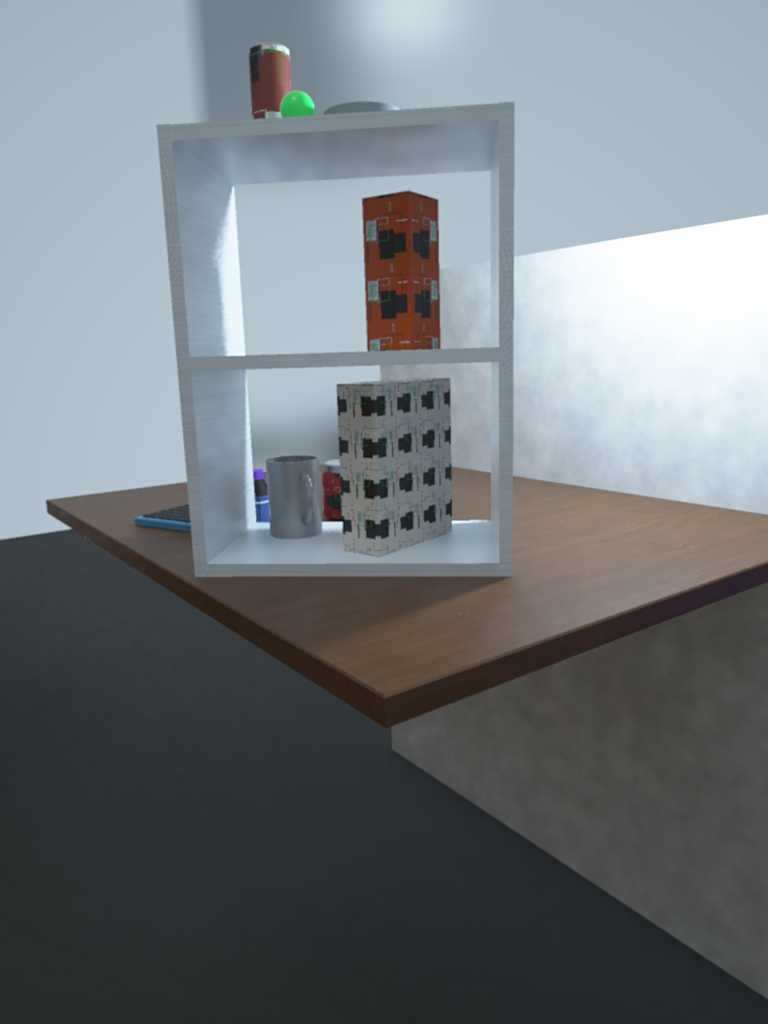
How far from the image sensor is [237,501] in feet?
3.600

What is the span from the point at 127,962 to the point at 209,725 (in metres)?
0.960

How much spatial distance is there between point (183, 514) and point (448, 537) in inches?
18.84

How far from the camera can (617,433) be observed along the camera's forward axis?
1.425 metres

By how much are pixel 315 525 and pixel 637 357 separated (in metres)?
0.687

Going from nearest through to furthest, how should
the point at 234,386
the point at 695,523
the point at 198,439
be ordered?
the point at 198,439, the point at 234,386, the point at 695,523

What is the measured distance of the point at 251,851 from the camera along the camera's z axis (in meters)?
1.786

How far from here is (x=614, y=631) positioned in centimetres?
78.5

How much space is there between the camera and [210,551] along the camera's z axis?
0.977m

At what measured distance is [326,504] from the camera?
1267 millimetres

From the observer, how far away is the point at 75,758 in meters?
2.231

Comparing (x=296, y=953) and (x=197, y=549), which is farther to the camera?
(x=296, y=953)

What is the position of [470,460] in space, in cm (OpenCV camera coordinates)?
(20.2, -12.0, 176.8)

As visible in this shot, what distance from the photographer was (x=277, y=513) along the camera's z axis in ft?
3.540

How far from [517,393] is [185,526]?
0.774 metres

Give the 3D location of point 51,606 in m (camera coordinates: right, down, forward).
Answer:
(-1.593, 0.453, 3.635)

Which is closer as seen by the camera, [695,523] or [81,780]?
[695,523]

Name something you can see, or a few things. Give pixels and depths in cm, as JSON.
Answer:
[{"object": "mug", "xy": [294, 496], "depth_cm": 106.7}]
